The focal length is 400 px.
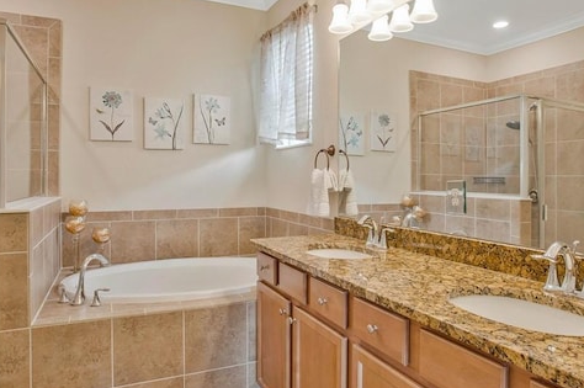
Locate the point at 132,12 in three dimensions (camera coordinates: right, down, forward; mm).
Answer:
(-1218, -1383, 2959)

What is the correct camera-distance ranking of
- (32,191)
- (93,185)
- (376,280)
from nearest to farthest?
1. (376,280)
2. (32,191)
3. (93,185)

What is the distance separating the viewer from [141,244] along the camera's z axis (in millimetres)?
3067

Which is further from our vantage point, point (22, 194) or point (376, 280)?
point (22, 194)

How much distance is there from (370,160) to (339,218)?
431 millimetres

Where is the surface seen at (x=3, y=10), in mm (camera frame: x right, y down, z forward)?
(-1955, -1243, 2617)

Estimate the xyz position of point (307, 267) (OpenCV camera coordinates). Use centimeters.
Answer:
(6, 29, 161)

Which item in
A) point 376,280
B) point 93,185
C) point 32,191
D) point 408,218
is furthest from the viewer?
point 93,185

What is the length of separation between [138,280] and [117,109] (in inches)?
50.2

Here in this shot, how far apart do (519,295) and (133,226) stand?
2637 mm

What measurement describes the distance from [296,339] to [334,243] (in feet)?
1.85

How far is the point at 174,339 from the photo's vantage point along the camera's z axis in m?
2.14

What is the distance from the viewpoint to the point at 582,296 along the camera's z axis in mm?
1106

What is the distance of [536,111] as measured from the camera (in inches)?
52.8

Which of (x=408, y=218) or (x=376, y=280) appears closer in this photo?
(x=376, y=280)

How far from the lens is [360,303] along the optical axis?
1.32 m

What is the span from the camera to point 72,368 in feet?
6.43

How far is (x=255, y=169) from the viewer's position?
3454 millimetres

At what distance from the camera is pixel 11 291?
185cm

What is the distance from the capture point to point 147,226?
309 centimetres

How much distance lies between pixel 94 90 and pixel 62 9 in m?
0.60

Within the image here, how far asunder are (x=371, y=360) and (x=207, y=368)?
125 cm
